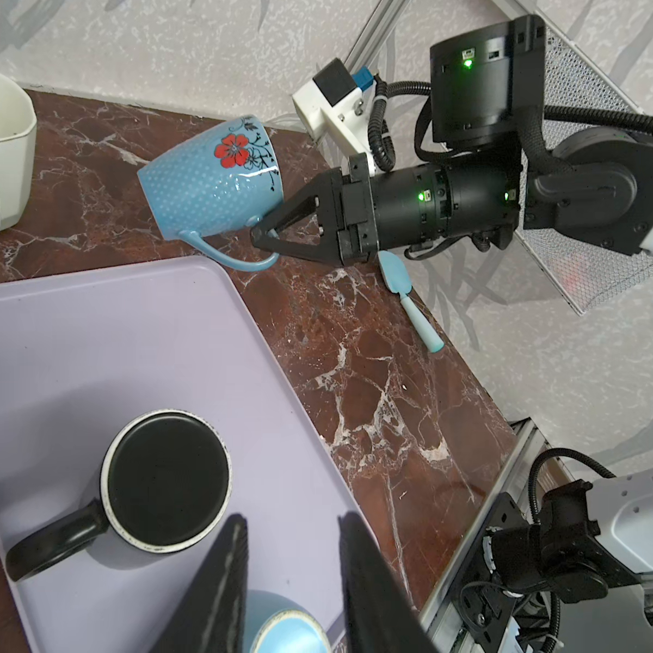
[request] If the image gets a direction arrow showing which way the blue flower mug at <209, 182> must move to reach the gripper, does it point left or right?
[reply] right
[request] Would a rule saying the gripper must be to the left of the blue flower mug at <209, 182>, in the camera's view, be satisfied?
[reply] no
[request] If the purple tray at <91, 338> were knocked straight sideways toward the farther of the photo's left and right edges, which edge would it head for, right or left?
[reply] right
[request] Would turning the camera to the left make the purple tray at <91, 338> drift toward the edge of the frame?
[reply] no
